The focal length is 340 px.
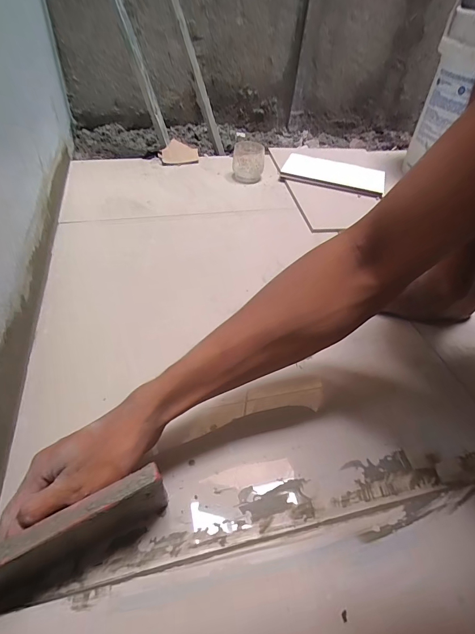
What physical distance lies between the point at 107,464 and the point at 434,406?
38.3 cm

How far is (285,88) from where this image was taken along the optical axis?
40.41 inches

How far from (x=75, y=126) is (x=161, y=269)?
60.5cm

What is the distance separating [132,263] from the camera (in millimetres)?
667

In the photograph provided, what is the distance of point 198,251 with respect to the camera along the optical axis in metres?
0.698

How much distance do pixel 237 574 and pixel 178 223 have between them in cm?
59.6

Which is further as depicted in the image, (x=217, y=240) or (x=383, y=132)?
(x=383, y=132)

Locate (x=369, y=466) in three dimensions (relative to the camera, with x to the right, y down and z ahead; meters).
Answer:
(0.143, 0.163, 0.369)

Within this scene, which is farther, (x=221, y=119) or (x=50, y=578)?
(x=221, y=119)

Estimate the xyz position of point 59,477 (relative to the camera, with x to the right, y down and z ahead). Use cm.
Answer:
(-13.6, 12.3, 26.0)

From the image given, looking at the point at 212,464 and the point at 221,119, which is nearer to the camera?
the point at 212,464

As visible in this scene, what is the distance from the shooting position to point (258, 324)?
0.301 metres

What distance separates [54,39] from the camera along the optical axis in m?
0.853

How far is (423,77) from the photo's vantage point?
1083mm

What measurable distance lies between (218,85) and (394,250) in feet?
3.073

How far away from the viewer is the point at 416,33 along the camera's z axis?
3.242ft

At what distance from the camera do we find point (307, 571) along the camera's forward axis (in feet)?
0.929

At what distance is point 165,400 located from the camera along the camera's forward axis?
288 millimetres

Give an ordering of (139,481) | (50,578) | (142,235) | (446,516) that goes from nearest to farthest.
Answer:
(139,481), (50,578), (446,516), (142,235)

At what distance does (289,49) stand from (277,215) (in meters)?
0.570

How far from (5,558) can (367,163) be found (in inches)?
42.91

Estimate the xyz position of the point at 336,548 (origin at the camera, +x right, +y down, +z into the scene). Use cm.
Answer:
(8.6, 20.2, 29.7)

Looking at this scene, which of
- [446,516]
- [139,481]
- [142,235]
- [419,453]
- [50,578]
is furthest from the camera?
[142,235]
